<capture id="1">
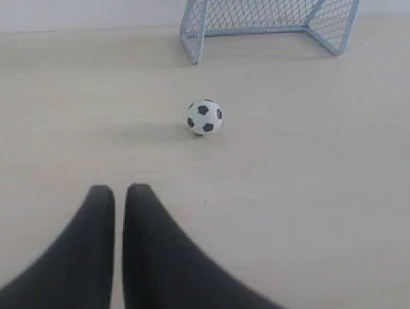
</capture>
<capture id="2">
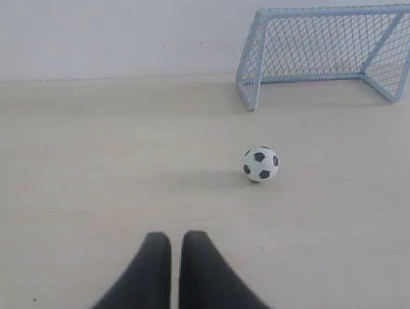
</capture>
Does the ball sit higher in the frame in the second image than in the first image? no
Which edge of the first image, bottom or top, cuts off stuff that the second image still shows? top
